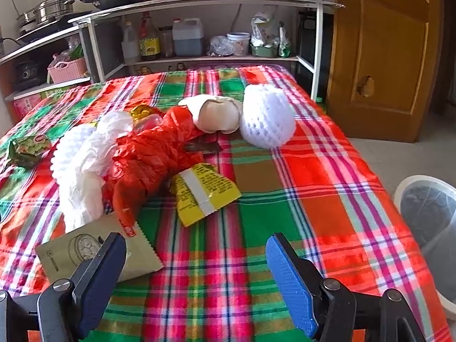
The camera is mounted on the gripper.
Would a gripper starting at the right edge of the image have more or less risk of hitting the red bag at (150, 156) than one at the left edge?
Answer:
less
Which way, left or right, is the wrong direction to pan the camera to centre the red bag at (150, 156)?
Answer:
right
